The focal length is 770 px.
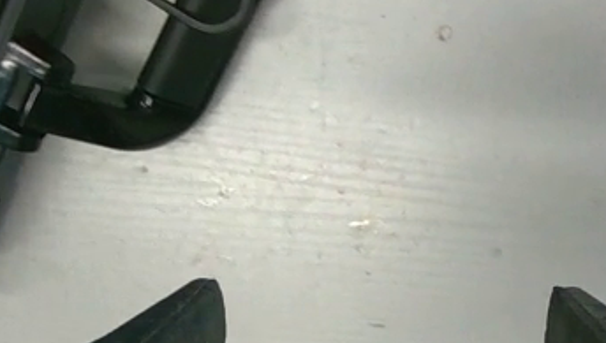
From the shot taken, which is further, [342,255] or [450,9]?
[342,255]

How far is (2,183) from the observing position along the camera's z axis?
0.314 metres

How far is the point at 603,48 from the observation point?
267 millimetres

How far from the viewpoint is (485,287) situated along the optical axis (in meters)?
0.298

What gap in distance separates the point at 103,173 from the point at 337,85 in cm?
10.2

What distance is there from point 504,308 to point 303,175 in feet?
0.316

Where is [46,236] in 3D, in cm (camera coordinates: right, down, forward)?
(-10.5, 2.7, 33.1)

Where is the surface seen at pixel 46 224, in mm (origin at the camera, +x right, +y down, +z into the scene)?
(-104, 22, 329)

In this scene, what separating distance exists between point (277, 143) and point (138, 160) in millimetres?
57

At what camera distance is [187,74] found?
28.0cm

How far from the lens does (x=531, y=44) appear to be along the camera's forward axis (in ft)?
0.892

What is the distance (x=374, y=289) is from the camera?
30.8cm

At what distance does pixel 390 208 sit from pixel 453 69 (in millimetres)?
59

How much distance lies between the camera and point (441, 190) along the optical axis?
29.2 cm

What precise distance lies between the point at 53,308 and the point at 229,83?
0.128 meters

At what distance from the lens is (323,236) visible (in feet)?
1.006

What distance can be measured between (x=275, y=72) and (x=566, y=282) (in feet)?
0.457

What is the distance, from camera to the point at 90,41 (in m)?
0.305

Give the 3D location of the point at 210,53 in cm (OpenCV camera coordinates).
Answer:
(-3.2, -4.1, 27.9)

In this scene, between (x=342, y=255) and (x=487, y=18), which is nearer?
(x=487, y=18)
